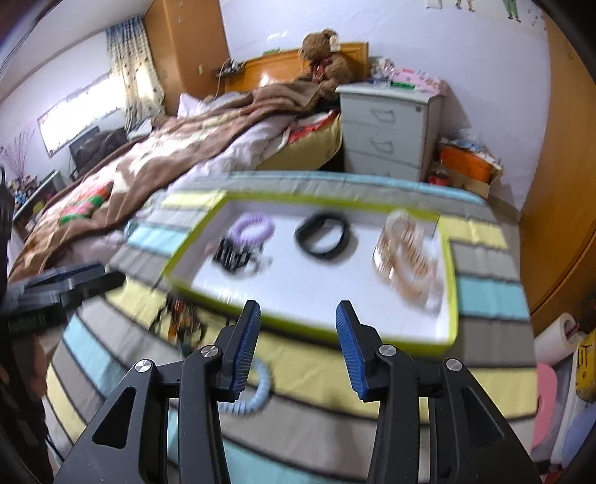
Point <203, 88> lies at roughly 161cm from the camera.
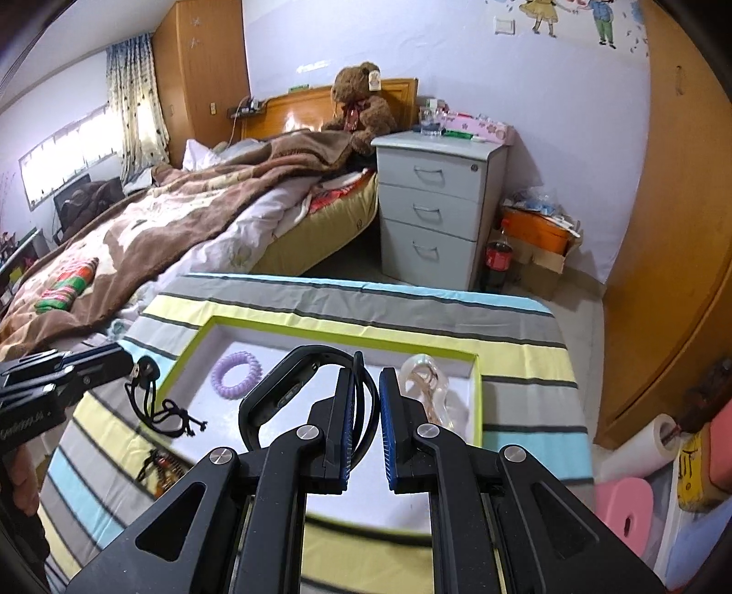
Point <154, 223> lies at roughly 76cm from the camera.
